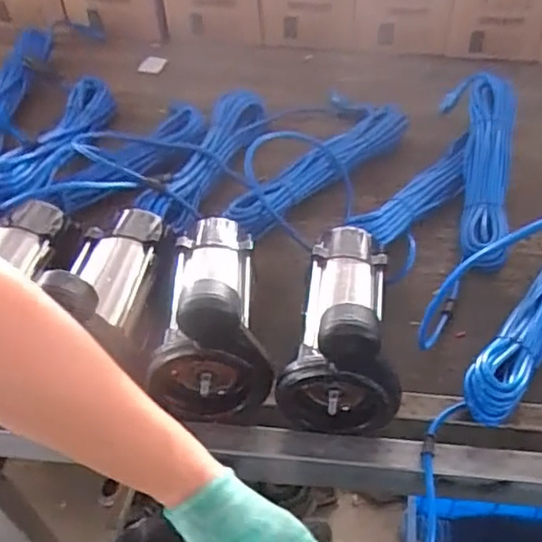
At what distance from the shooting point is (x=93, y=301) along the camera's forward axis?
59.3 cm

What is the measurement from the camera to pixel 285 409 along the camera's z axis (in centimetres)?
65.6

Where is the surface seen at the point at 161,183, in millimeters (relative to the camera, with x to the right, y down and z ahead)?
(-138, -109, 845)

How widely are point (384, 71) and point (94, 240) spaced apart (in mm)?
672

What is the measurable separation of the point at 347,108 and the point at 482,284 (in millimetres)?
384

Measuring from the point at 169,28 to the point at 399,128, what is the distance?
1.775 ft

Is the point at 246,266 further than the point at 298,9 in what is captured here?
No

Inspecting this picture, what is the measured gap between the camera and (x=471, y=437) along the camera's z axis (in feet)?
2.055

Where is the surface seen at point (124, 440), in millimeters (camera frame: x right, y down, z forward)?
(-103, 120, 447)

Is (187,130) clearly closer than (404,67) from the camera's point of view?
Yes

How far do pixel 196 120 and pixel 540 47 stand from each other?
647 mm

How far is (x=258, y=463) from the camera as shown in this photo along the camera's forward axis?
63.7cm

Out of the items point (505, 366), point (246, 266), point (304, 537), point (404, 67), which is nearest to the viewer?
point (304, 537)

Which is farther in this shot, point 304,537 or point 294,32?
point 294,32

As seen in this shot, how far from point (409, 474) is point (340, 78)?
2.622 feet

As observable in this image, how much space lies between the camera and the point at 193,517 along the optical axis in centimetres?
44.3

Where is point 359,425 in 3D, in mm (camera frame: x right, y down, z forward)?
(92, 161, 631)

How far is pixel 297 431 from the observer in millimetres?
648

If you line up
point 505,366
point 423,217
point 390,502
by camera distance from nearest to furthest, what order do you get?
1. point 505,366
2. point 423,217
3. point 390,502

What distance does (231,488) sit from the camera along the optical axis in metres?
0.456

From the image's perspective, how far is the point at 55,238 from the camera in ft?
2.514

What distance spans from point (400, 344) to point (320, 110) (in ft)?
1.578

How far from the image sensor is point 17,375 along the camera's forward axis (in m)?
0.430
